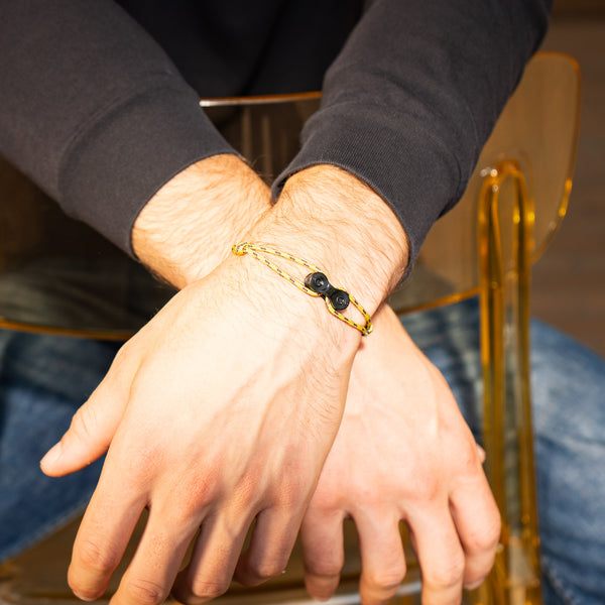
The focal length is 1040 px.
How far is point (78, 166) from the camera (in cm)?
52.1
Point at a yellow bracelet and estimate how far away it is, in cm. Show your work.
Location: (311, 283)
Endpoints: (241, 242), (372, 326)
Span in pixels = √((372 − 241)² + (326 − 242)²) = 156 px
Actual span ≈ 7.0 cm
Depth = focal length × actual span ÷ span in pixels = 1040 × 7.0 ÷ 156 = 46.7 cm
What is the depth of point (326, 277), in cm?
46.6
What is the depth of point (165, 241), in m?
0.52
